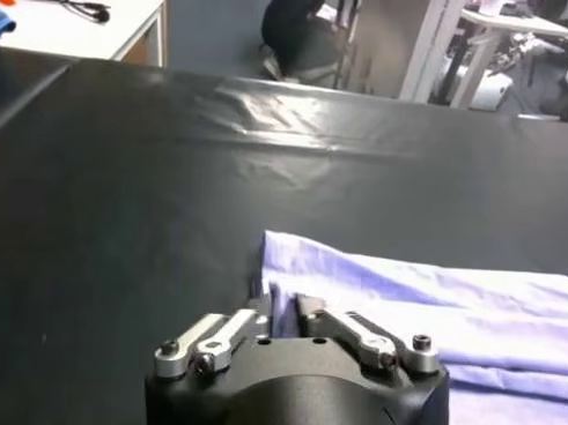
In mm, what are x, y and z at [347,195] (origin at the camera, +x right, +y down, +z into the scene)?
(65, -17, 394)

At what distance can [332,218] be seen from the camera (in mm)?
363

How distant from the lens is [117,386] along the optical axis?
217 mm

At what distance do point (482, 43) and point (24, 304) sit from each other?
1.664 metres

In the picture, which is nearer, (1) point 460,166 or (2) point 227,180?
(2) point 227,180

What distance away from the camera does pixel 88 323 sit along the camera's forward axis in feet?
0.795

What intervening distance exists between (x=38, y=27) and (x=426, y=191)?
69.4 centimetres

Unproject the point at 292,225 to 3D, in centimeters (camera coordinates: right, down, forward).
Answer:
(0.7, 1.2, 34.7)

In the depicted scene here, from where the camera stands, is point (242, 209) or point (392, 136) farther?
point (392, 136)

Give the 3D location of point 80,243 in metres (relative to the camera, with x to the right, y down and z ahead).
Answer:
(-0.160, 0.024, 0.292)

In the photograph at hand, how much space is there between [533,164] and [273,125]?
1.145 ft

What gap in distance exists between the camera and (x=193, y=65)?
2.768 m

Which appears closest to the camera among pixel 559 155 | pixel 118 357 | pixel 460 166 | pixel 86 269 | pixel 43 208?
pixel 118 357

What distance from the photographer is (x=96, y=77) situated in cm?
50.8

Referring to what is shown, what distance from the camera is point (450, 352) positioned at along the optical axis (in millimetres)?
259

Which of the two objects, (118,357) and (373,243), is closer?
(118,357)

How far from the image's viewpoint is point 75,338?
23.3 cm

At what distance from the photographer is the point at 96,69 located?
526 millimetres

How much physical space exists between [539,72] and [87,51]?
4330 millimetres

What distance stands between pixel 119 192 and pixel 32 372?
0.171 m

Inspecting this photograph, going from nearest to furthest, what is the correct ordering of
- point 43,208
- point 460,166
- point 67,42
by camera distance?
point 43,208, point 460,166, point 67,42

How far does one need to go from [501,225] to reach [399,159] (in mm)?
133

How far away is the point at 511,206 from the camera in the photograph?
428mm
